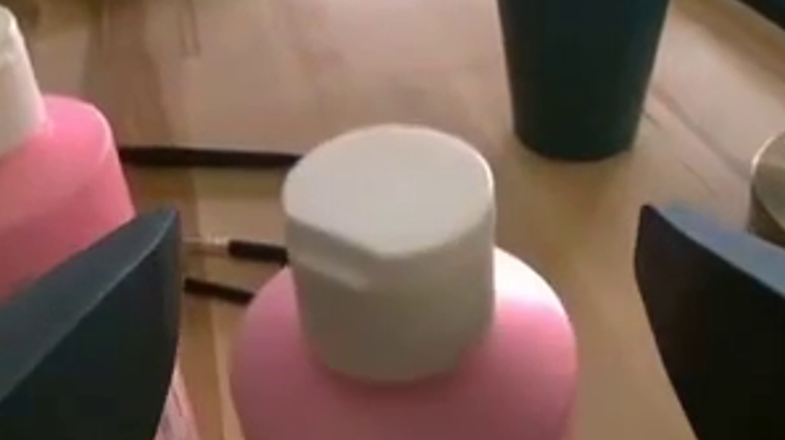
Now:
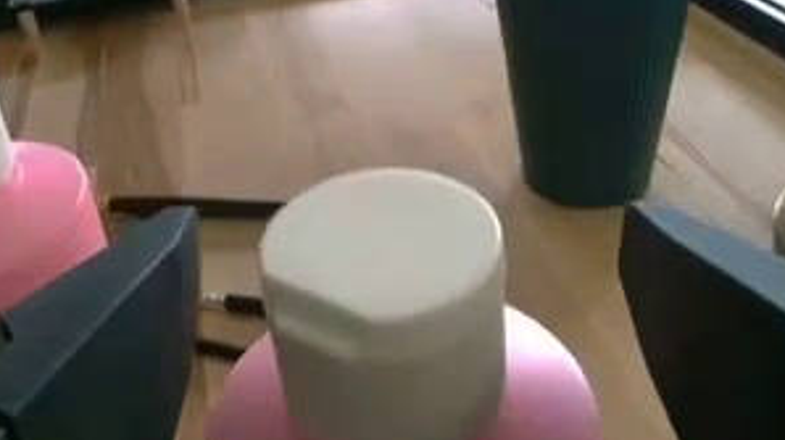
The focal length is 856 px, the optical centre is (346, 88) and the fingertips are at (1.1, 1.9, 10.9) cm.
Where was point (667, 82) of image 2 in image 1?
[654, 43]
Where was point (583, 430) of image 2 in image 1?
[559, 352]
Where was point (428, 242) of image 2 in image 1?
[429, 192]
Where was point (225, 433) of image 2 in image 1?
[246, 356]
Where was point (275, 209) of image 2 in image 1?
[289, 162]
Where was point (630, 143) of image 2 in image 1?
[618, 101]
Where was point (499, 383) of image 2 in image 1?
[488, 312]
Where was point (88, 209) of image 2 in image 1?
[111, 160]
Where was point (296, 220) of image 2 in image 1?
[311, 172]
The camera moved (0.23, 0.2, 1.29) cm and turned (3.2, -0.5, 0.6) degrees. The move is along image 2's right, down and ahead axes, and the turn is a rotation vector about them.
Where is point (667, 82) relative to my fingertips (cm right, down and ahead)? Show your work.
Match in image 1: (654, 43)
Lens distortion: small
With the camera's turn undone = (654, 43) rotated by (-3.2, 0.5, -0.6) degrees = (662, 88)
Parallax in y = 88 − 82 = 6 px, too small to triangulate
Depth ≈ 33.5 cm
Right of the camera = (x − centre x) × depth / focal length = (667 − 346) × 33.5 / 856 = 12.6 cm
Down from the camera = (y − centre y) × depth / focal length = (82 − 88) × 33.5 / 856 = -0.2 cm
From the fingertips = (right, down, depth) − fingertips = (12.6, -0.2, 33.5) − (1.1, 1.9, 10.9) = (11.5, -2.1, 22.6) cm
Between the fingers? no
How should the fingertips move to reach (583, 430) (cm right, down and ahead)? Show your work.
Match in image 1: (559, 352)
Lens distortion: small
With the camera's turn undone = (559, 352) rotated by (-3.2, 0.5, -0.6) degrees = (574, 404)
Parallax in y = 404 − 430 = -26 px
Pixels from centre = 404 − 88 = 316 px
Depth = (focal length × move down − pixels from centre × move ahead) / parallax = (856 × 0.2 − 316 × 1.29) / (-26) = (171.2 − 407.64) / (-26) = -236.44 / (-26) = 9.1 cm
Right of the camera = (x − centre x) × depth / focal length = (583 − 346) × 9.1 / 856 = 2.5 cm
Down from the camera = (y − centre y) × depth / focal length = (430 − 88) × 9.1 / 856 = 3.6 cm
From the fingertips = (right, down, depth) − fingertips = (2.5, 3.6, 9.1) − (1.1, 1.9, 10.9) = (1.4, 1.7, -1.8) cm
Between the fingers? maybe
